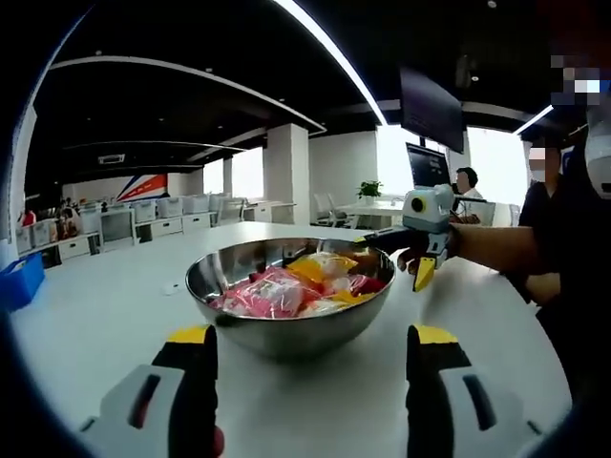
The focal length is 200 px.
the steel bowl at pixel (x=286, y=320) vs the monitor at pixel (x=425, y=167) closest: the steel bowl
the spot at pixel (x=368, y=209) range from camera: 2.24 m
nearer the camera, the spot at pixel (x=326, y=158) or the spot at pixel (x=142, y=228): the spot at pixel (x=142, y=228)
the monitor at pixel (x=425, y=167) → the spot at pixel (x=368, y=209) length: 1.38 m
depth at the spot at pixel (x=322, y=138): 4.98 m
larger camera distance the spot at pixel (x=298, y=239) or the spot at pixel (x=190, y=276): the spot at pixel (x=298, y=239)
